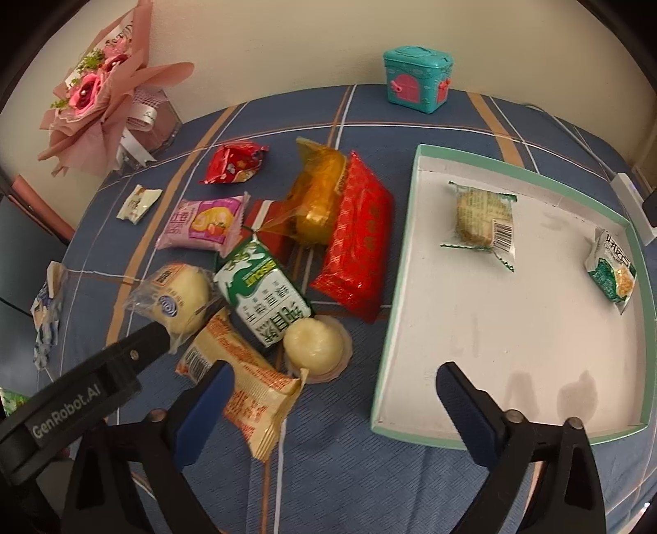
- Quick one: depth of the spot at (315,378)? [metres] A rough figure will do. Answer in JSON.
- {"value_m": 0.16}
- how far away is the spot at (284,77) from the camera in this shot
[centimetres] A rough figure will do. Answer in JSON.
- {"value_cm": 32}
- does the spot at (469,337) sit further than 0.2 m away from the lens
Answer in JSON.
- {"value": false}
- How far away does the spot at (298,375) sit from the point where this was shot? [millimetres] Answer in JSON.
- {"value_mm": 165}
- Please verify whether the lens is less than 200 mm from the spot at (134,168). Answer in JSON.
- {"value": false}
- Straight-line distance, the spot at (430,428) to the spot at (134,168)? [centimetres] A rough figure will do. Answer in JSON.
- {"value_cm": 64}
